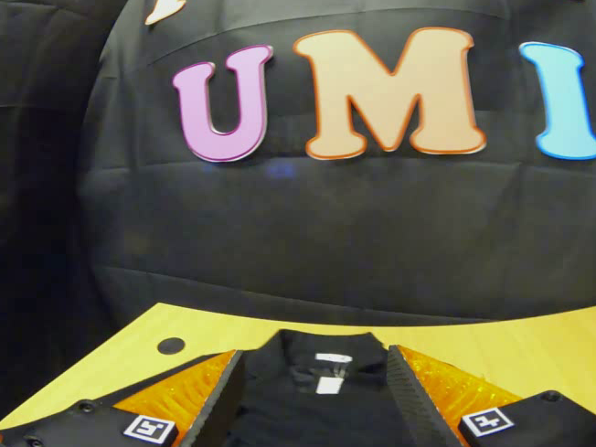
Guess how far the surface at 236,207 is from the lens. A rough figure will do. around 27 inches
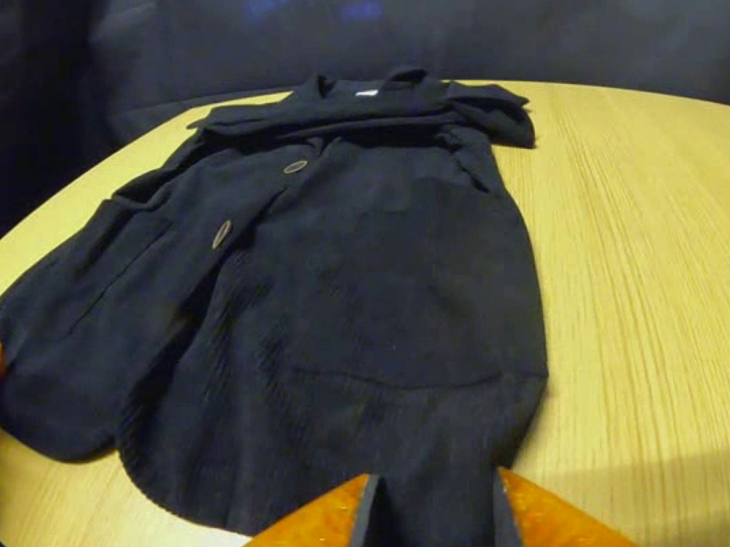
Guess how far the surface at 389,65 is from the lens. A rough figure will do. around 31 inches
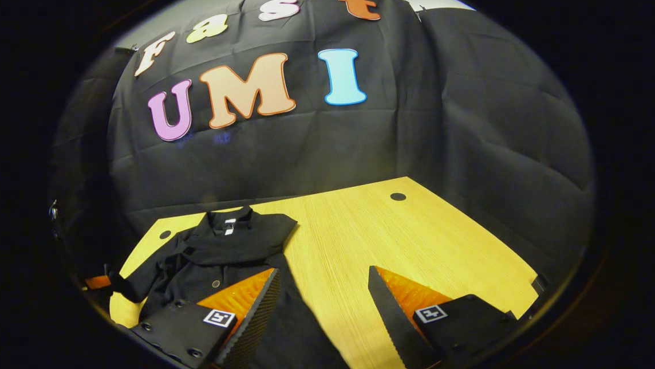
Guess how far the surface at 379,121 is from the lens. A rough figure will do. around 28 inches
